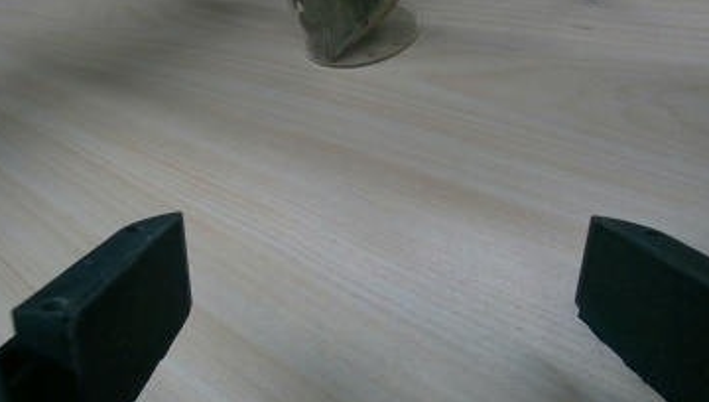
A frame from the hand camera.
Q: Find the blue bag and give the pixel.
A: Not in the image.
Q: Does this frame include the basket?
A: No.
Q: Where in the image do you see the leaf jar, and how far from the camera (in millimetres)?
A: (351, 14), 198 millimeters
